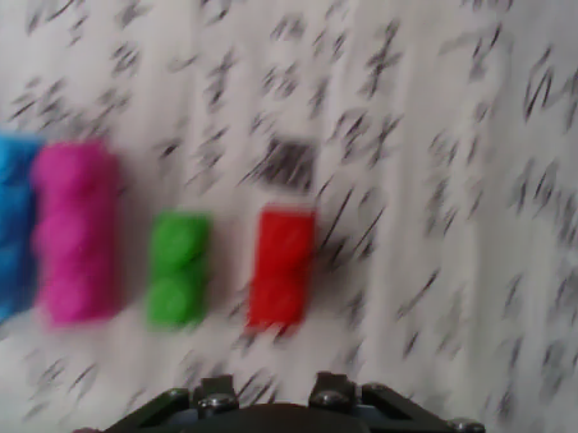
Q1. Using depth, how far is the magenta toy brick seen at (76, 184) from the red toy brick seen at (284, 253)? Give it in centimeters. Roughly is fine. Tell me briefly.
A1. 11cm or so.

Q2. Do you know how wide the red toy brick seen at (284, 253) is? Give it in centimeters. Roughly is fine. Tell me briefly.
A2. Somewhere near 3cm.

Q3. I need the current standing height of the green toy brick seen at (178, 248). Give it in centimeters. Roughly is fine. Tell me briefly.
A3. It stands 4cm high.

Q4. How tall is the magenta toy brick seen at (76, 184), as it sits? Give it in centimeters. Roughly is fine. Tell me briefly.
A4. It's 6cm tall.

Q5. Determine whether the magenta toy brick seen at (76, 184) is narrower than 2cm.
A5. no

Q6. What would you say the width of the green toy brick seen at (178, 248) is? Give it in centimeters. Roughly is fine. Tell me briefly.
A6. Around 3cm across.

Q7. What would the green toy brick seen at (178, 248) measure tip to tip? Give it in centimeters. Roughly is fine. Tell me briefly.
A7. Roughly 6cm.

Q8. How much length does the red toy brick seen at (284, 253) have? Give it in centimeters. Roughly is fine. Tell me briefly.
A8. 6cm end to end.

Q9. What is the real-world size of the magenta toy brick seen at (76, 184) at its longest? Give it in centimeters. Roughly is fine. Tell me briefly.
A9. Around 9cm, longest side.

